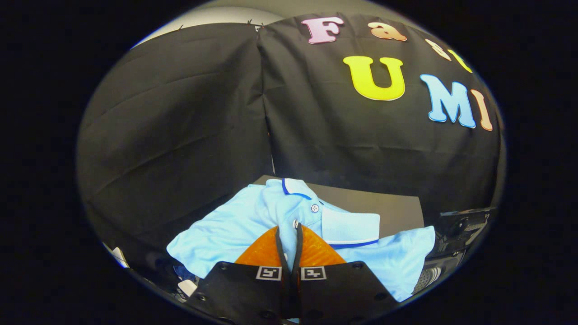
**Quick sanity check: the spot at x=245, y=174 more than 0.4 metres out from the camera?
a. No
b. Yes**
b. Yes

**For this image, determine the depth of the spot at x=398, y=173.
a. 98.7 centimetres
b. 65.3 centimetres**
b. 65.3 centimetres

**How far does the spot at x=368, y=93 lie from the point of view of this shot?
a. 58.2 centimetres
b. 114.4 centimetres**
a. 58.2 centimetres

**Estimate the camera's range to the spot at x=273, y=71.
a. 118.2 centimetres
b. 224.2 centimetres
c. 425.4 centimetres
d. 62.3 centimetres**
d. 62.3 centimetres

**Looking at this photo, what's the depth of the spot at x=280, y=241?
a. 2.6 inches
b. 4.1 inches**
b. 4.1 inches

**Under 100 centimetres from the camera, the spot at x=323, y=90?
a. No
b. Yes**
b. Yes

